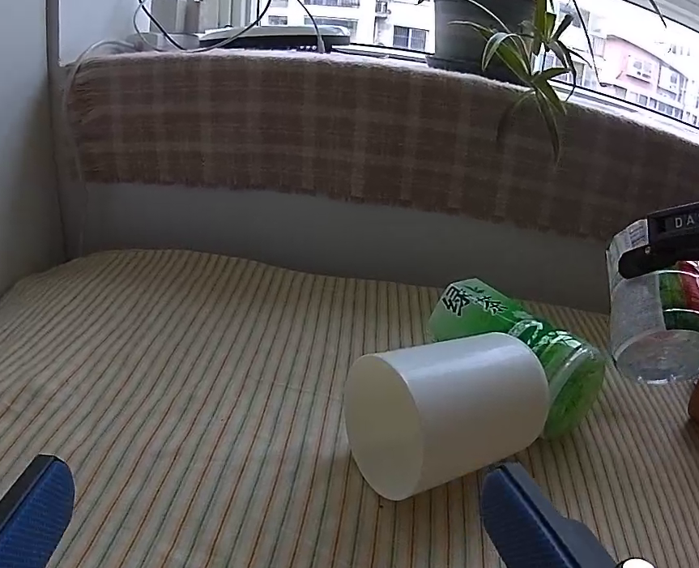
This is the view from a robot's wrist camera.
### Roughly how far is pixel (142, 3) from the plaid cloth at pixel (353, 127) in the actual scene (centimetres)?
Taking depth into account, pixel (142, 3) and the plaid cloth at pixel (353, 127) are 33.6 centimetres apart.

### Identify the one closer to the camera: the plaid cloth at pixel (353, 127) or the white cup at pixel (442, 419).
In the depth comparison of the plaid cloth at pixel (353, 127) and the white cup at pixel (442, 419), the closer one is the white cup.

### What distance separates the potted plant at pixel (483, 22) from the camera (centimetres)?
The depth of the potted plant at pixel (483, 22) is 50.1 centimetres.

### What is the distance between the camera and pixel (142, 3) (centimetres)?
Pixel (142, 3) appears at a camera distance of 51.2 centimetres.

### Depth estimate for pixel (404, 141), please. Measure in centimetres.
From where the picture was taken, pixel (404, 141) is about 43.9 centimetres away.

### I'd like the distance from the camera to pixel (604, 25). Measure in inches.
The distance from the camera to pixel (604, 25) is 40.9 inches.

